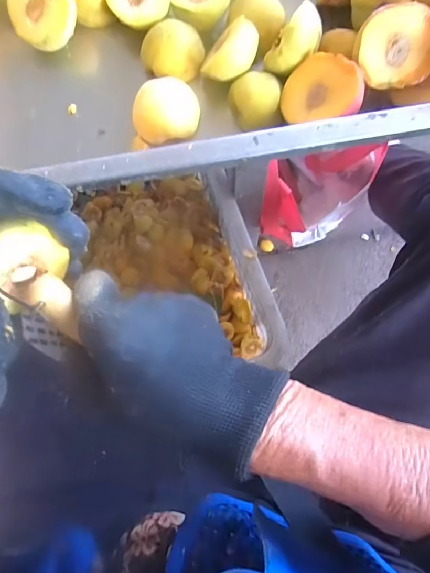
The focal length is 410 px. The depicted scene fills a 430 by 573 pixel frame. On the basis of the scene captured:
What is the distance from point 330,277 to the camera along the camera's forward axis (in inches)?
30.61

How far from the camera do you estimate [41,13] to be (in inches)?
15.28

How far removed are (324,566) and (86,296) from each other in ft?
0.74

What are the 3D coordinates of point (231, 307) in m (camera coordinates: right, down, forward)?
(0.025, 0.033, 0.631)

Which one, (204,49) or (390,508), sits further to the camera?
(204,49)

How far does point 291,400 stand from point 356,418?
0.04 m

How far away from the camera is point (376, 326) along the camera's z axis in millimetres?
380

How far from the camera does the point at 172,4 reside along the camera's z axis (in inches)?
15.53

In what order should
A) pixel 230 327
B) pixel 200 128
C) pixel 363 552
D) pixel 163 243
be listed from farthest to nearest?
pixel 163 243, pixel 230 327, pixel 200 128, pixel 363 552

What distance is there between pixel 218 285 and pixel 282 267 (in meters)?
0.20

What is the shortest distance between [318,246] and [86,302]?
24.95 inches

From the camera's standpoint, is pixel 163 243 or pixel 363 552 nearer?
pixel 363 552

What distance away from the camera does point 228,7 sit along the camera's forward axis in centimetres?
39.3

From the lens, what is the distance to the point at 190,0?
15.42 inches

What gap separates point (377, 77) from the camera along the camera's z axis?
1.143 ft

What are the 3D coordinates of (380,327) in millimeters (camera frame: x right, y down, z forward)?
(153, 38, 378)

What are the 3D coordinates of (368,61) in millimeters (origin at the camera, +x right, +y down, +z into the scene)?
(129, -189, 343)

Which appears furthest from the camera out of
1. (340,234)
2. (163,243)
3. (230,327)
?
(340,234)

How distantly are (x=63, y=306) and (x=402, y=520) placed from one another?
207mm

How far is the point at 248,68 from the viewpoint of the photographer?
1.241ft

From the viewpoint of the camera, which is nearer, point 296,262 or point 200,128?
point 200,128

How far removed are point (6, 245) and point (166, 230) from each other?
1.638 ft

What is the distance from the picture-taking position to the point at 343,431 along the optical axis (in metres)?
0.21
